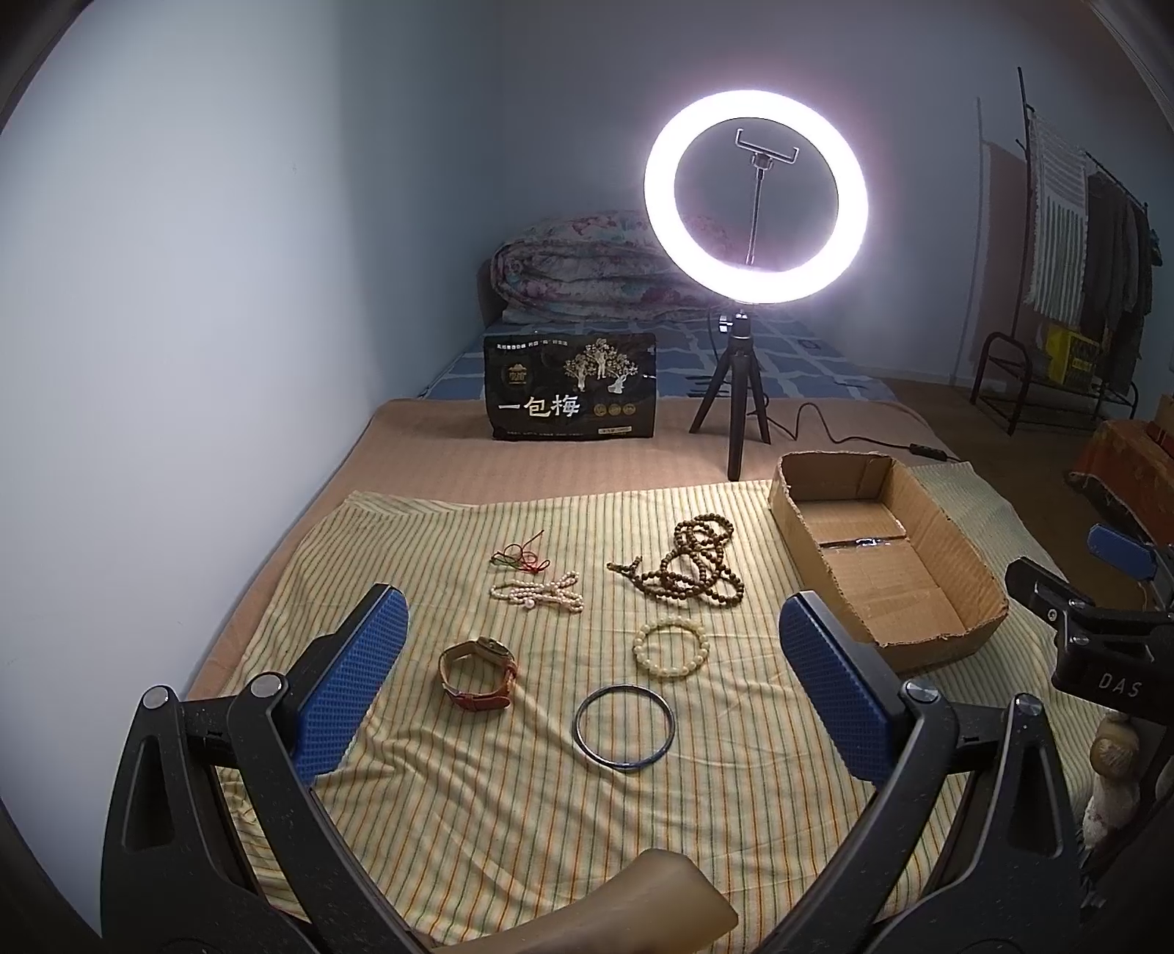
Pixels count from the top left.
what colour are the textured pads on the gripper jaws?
the pads are blue.
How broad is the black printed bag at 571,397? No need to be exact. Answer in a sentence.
The true width of the black printed bag at 571,397 is 6 inches.
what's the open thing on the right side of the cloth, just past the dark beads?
an open cardboard box
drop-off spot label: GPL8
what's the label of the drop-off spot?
GPL8
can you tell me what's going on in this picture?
a gripper is reaching over a striped cloth laid out with bracelets, beads and a watch, with a cardboard box and a lit ring light nearby in a bedroom.
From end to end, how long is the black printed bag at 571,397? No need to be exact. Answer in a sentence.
From one end to the other, the black printed bag at 571,397 is roughly 9 inches.
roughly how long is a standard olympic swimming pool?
50 metres
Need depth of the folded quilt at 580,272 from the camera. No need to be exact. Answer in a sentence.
As far as I can tell, the folded quilt at 580,272 is 47 inches from the camera.
